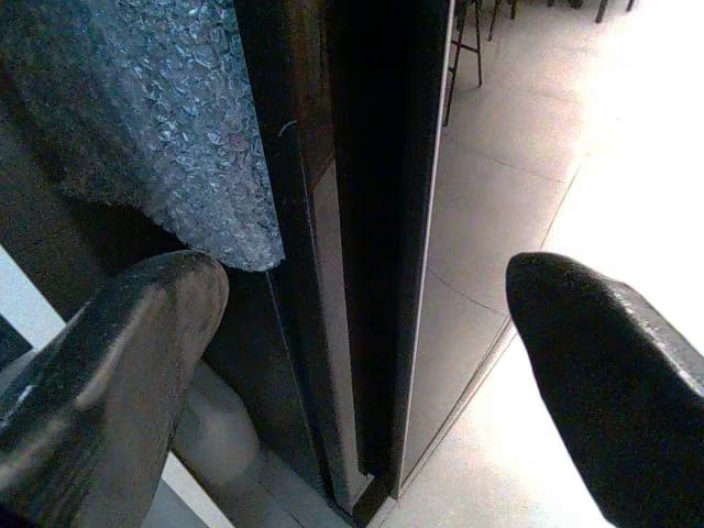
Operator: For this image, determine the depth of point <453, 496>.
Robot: ~31.4 inches
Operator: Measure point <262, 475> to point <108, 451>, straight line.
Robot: ~32.2 inches
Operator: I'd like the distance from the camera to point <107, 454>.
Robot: ~2.4 inches
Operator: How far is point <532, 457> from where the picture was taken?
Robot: ~32.8 inches
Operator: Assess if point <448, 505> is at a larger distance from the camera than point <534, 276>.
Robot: yes
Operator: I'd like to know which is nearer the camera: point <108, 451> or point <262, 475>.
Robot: point <108, 451>
